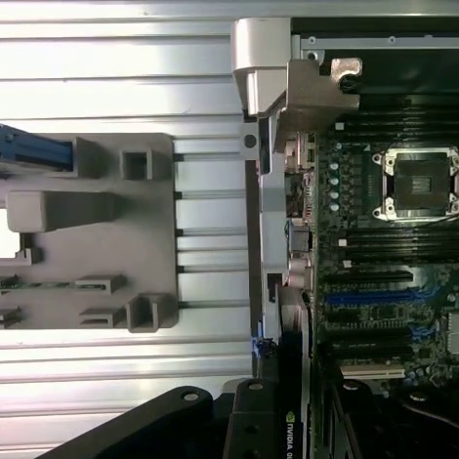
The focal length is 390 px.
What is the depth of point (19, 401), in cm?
42.9
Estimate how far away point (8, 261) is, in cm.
39.3
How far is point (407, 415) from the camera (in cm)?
9.8
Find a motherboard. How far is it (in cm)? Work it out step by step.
Position in the image: (431, 187)
Edge pixels: (432, 97), (432, 384)
Span in the image = 384 − 97 = 287 px
True span ≈ 30.6 cm
Distance from the camera = focal length × true span / span in the image = 390 × 30.6 / 287 = 41.6 cm
